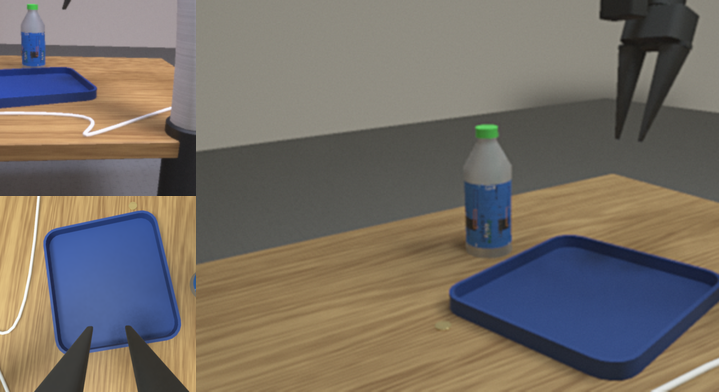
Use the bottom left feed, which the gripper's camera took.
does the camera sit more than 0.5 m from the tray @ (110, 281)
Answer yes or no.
No.
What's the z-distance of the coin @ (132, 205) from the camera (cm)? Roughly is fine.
Maybe 33 cm.
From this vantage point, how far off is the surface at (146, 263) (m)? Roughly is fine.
The depth is 0.31 m.
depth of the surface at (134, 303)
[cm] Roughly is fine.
About 30 cm.
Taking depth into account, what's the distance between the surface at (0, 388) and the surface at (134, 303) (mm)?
roughly 317 mm
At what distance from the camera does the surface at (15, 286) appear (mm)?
342 mm.
